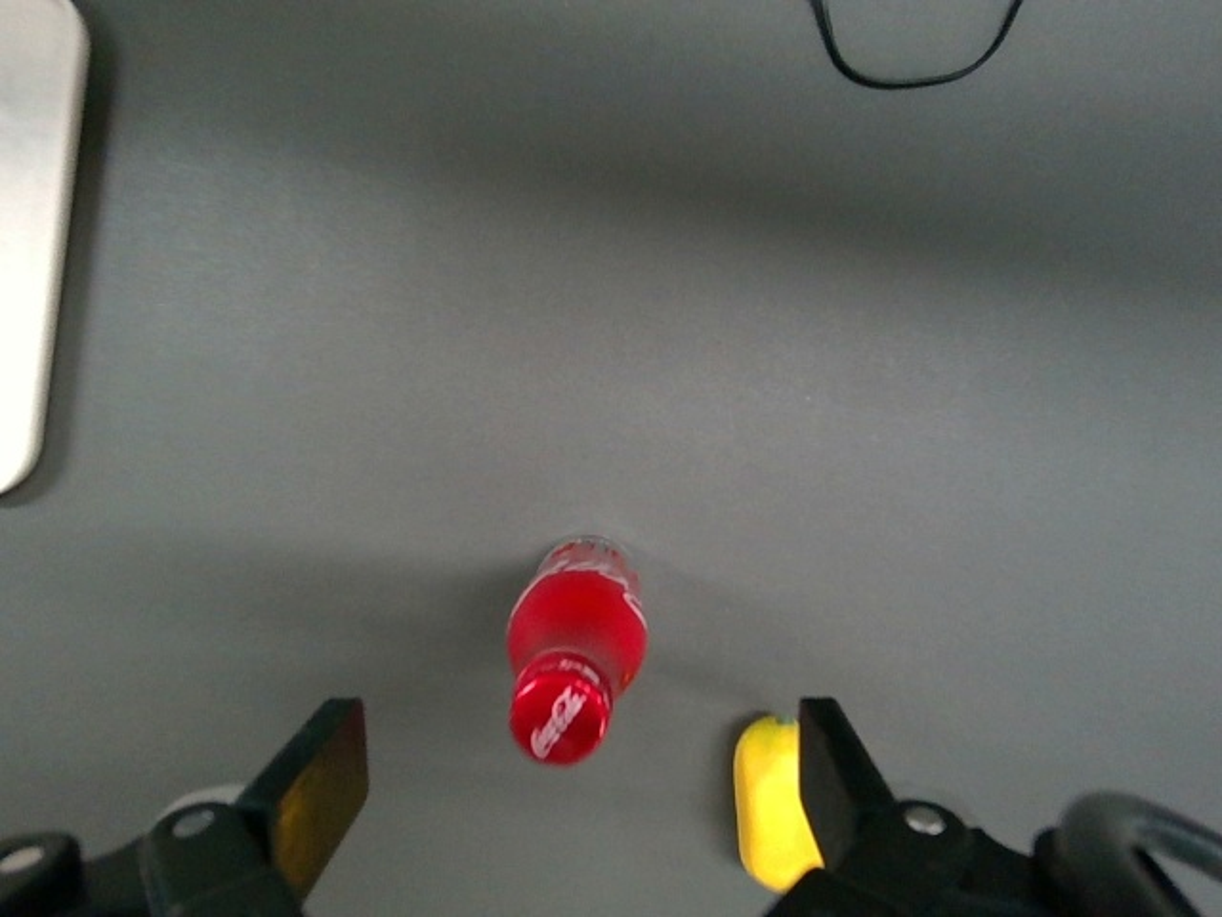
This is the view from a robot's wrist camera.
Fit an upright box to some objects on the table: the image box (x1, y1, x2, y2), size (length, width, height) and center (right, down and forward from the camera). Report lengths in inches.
red coca-cola bottle: [508, 537, 647, 764], [1.7, 1.7, 7.2], [-0.4, 2.2, 11.4] in

